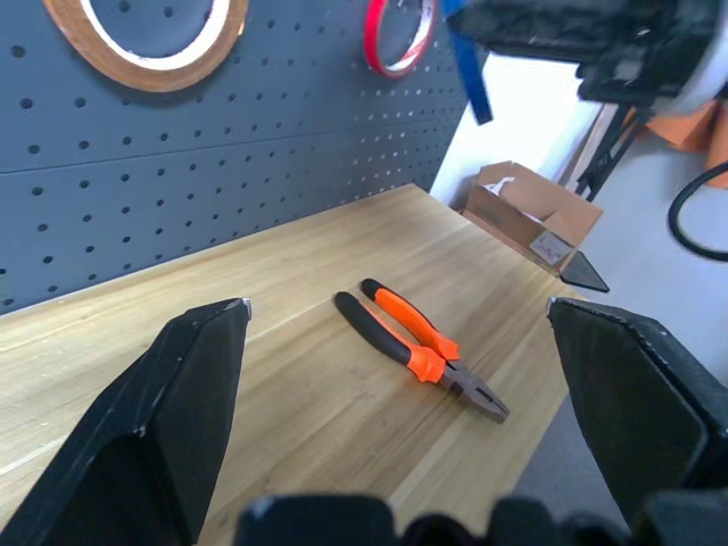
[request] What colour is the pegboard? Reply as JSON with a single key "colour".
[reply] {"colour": "blue-grey"}
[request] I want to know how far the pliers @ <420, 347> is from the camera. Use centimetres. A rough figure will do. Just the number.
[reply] 33
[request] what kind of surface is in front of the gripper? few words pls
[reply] a wooden tabletop
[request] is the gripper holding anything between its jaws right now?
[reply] No, the jaws are open and nothing is held between them.
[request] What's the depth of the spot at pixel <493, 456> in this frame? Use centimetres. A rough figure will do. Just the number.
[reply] 30
